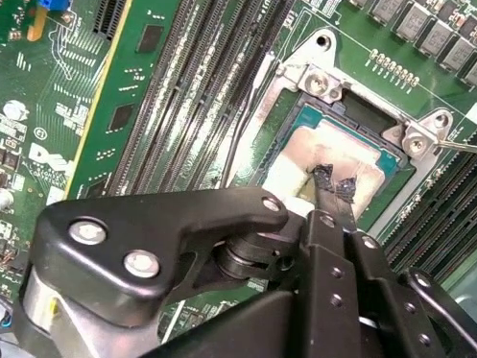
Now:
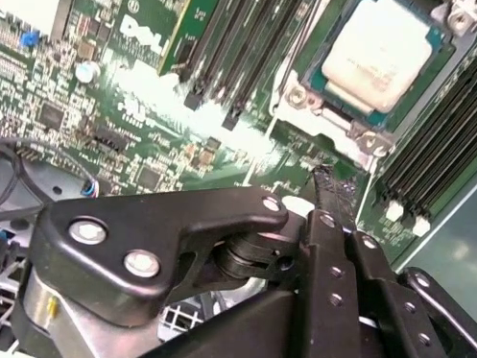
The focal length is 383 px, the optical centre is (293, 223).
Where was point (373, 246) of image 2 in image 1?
on the gripper
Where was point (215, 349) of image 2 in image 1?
on the gripper
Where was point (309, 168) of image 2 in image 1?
[257, 288]
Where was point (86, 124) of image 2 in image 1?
[5, 248]
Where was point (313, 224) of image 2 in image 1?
on the gripper
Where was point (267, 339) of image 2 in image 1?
on the gripper
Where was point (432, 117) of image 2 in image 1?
[393, 239]
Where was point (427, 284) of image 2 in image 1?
on the gripper
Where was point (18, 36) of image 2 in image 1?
out of view
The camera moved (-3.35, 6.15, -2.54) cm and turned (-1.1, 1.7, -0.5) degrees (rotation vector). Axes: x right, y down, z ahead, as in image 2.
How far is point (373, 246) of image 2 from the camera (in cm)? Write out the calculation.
Same point in image 1: it moves with the camera, so can't triangulate
Depth by eye ≈ 12.9 cm
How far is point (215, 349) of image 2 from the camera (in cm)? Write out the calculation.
Same point in image 1: it moves with the camera, so can't triangulate
Depth by eye ≈ 6.4 cm
